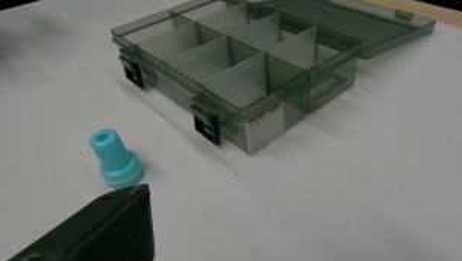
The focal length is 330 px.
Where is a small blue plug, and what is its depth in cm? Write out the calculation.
Pixel: (120, 166)
Opposite edges: (101, 166), (129, 151)
Apparent span = √((129 - 101)² + (166 - 151)²) = 32 px
Physical span ≈ 2.0 cm
Depth = focal length × physical span / apparent span = 330 × 2.0 / 32 = 20.6 cm
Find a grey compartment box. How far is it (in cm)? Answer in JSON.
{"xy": [250, 55], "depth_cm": 27.7}
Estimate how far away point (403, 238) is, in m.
0.184
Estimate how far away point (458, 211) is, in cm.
19.5
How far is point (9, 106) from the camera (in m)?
0.309
